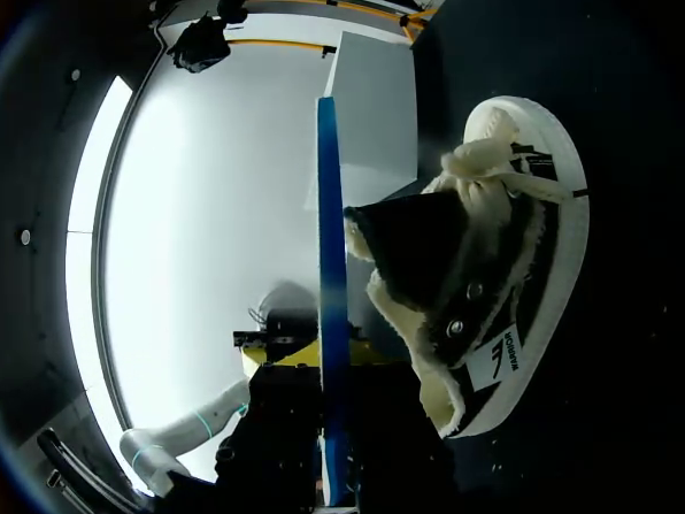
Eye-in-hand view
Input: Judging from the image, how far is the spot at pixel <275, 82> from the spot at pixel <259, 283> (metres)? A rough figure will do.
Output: 1.47 metres.
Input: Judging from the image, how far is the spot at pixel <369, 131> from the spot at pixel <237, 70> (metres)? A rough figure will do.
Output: 1.87 metres.
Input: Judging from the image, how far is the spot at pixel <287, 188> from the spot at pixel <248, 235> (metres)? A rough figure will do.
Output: 0.39 metres.
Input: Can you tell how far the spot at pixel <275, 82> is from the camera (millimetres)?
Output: 1410 millimetres.
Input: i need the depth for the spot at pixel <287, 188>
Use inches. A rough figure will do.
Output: 58 inches.
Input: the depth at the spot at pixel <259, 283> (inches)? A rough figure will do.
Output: 58 inches.
